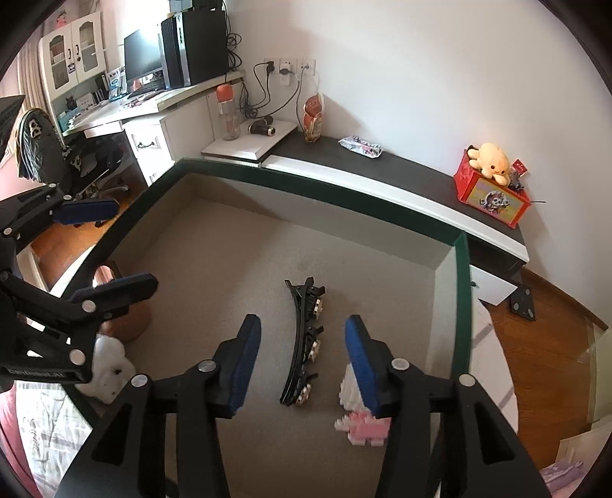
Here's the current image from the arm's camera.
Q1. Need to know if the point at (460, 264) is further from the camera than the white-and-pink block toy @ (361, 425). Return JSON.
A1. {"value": true}

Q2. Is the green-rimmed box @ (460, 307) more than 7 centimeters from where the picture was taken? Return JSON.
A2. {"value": true}

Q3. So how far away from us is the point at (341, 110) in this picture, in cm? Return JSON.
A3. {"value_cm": 90.0}

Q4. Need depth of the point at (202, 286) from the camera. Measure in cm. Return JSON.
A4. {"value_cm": 18.5}

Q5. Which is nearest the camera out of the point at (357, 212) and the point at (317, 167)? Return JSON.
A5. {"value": "point at (357, 212)"}

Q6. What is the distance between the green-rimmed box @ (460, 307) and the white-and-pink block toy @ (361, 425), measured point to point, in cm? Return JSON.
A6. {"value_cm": 9.9}

